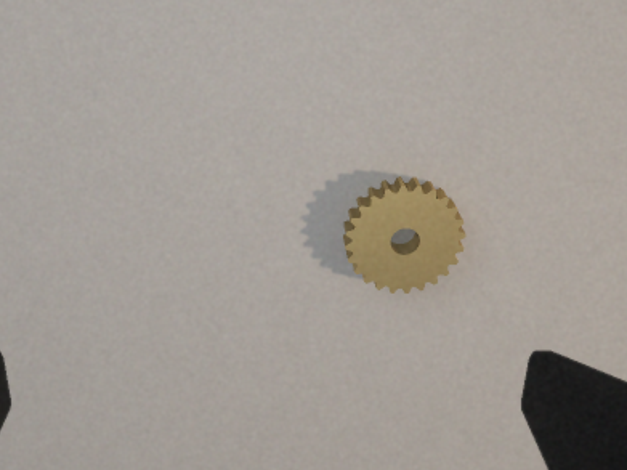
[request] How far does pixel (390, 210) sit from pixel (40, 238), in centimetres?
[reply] I'd say 12.4cm.
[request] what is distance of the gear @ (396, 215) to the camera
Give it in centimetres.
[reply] Estimated at 23.5cm.
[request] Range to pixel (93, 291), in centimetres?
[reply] Close to 25.1cm.
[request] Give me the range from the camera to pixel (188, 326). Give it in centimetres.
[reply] Close to 25.9cm.
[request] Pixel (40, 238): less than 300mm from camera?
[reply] yes
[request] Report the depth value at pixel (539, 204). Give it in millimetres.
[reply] 245mm or so.
